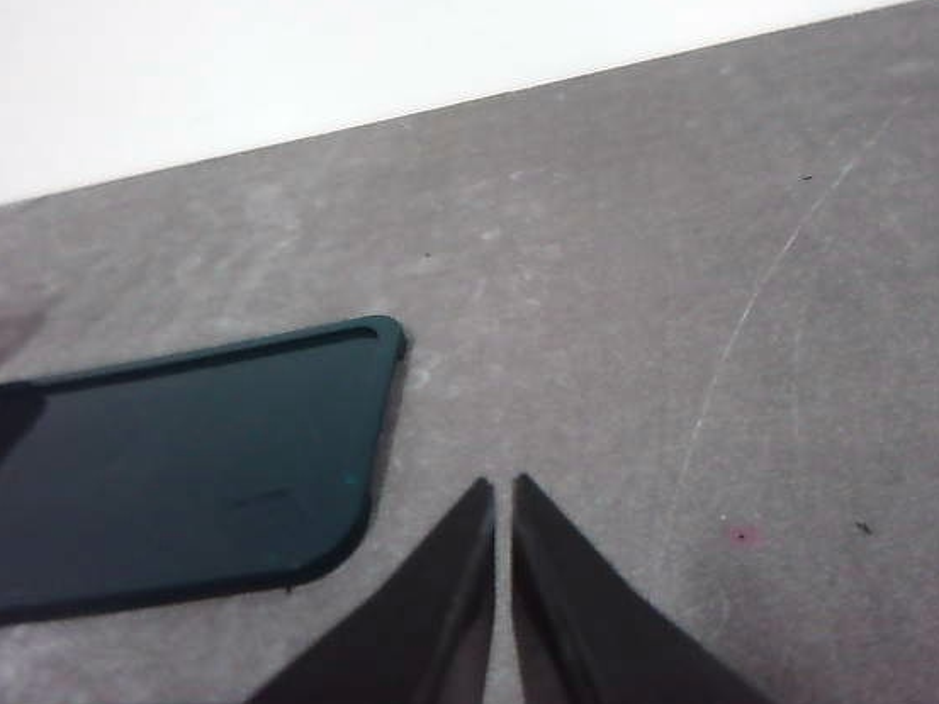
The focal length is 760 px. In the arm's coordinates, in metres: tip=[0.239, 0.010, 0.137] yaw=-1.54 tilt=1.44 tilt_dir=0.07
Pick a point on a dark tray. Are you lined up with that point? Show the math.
Dark tray: at (165, 463)
Where the gripper would land if lowered straight down: below the picture
Error right in the picture ≈ -0.185 m
Error up in the picture ≈ 0.177 m
Picture right, in the arm's axes = (cos(yaw), sin(yaw)) = (cos(-1.54), sin(-1.54)) = (0.031, -1.000)
Picture up, in the arm's axes = (-sin(yaw), cos(yaw)) = (1.000, 0.031)
Move = error right * picture right + error up * picture up = -0.185 * (0.031, -1.000) + 0.177 * (1.000, 0.031) = (0.171, 0.190) m
Goal = tip + move = (0.239, 0.010) + (0.171, 0.190) = (0.410, 0.200) m
Length of the move = sqrt(0.171^2 + 0.190^2) = 0.256 m
Lined up (within 0.02 m)? 0.256 >= 0.02, so no
